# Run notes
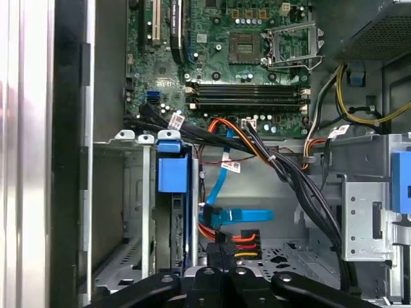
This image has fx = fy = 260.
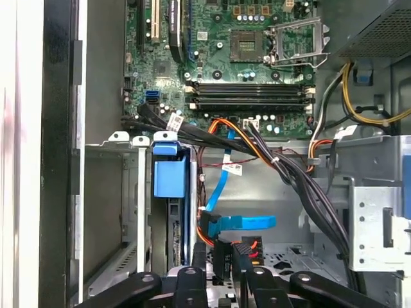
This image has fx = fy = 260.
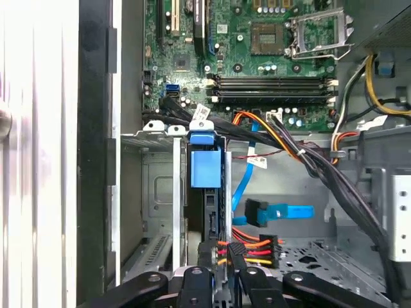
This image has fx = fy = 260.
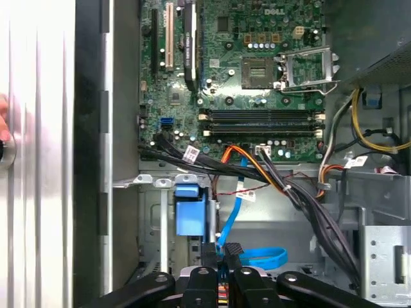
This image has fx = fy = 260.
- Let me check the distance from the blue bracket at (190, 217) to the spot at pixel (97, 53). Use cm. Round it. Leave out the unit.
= 14
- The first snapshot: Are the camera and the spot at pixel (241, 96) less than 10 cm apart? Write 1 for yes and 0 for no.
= 0
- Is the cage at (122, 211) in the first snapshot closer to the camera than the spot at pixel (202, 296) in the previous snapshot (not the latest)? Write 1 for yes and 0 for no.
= 0
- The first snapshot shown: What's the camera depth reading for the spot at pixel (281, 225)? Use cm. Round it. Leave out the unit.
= 36
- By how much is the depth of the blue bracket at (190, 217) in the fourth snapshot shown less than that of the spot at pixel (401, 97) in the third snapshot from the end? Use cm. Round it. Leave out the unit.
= 13
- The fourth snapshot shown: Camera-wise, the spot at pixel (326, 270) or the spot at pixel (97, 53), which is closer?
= spot at pixel (97, 53)
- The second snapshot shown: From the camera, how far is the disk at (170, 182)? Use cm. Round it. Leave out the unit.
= 19
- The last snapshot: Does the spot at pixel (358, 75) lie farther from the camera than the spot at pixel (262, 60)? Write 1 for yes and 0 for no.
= 0
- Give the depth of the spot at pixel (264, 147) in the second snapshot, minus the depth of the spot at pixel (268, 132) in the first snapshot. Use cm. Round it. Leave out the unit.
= -7
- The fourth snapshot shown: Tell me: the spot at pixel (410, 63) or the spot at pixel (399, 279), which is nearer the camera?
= spot at pixel (399, 279)
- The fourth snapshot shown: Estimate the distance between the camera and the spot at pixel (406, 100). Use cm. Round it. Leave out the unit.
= 34
